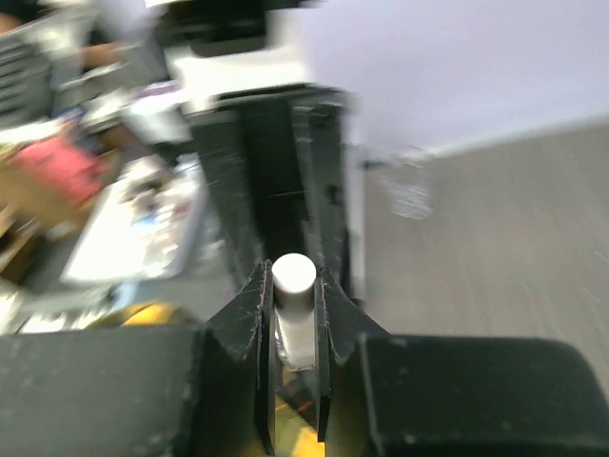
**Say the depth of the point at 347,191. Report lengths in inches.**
6.6 inches

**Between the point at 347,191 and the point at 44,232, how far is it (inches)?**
110.4 inches

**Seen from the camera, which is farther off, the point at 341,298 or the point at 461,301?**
the point at 461,301

